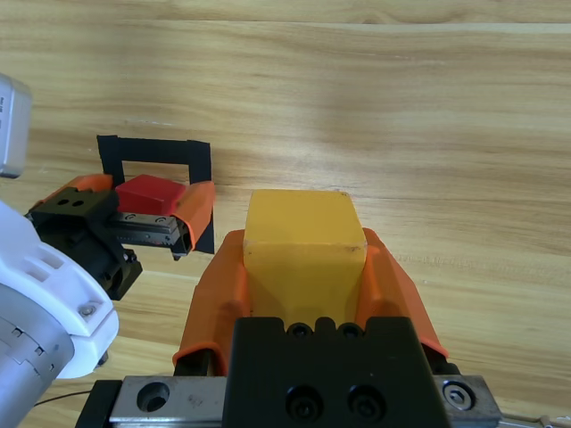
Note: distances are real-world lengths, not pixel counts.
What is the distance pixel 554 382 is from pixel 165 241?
35.9cm

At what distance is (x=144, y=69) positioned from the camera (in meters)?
0.269

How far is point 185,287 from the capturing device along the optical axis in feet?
1.131

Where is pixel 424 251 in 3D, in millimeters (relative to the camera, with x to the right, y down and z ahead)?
(114, 25, 287)

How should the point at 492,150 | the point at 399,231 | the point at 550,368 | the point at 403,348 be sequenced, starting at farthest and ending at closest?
the point at 550,368
the point at 399,231
the point at 492,150
the point at 403,348

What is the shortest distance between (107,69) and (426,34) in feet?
0.781

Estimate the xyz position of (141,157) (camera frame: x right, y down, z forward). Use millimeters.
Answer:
(-123, -55, 299)

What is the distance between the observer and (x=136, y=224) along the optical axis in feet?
0.688

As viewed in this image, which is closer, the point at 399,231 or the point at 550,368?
the point at 399,231

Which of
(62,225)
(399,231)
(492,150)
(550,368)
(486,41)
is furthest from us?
(550,368)

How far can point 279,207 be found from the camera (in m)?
0.133

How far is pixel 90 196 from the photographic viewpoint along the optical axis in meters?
0.205

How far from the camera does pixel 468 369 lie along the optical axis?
1.065ft

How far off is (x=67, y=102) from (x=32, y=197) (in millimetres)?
108

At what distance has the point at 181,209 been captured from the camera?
0.240 m

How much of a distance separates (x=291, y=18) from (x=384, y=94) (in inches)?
3.27

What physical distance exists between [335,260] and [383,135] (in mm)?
169

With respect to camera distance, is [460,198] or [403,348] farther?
[460,198]

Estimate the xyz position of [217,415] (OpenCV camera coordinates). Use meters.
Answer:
(-0.014, 0.040, 0.071)

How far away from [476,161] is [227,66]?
196mm

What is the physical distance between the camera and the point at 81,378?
0.427m

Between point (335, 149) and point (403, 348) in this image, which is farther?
point (335, 149)

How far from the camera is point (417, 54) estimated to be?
0.765 feet
